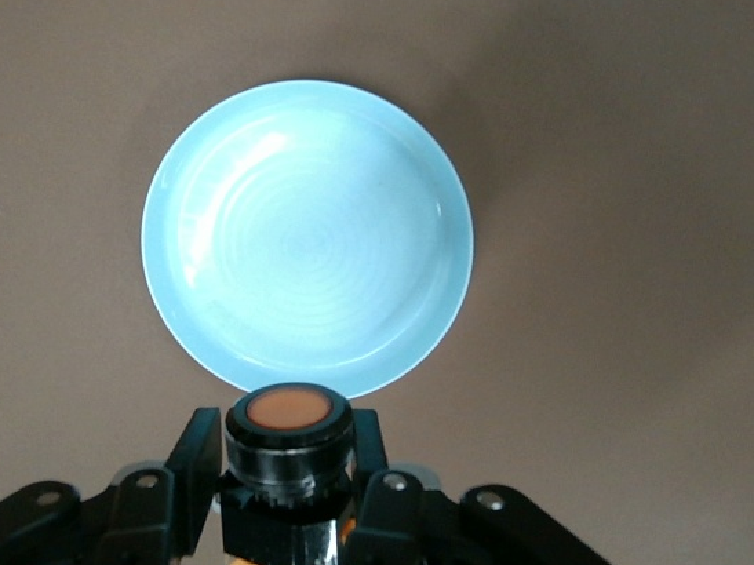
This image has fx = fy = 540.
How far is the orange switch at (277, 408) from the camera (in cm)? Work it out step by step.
Physical size ≈ 2.3 cm
Opposite edges: (247, 408), (332, 408)
Size in pixels = 332 − 247 = 85 px
Distance = focal length × physical size / size in pixels = 540 × 2.3 / 85 = 14.6 cm
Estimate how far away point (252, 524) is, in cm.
13.3
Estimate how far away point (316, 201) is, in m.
0.303
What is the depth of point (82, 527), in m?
0.107
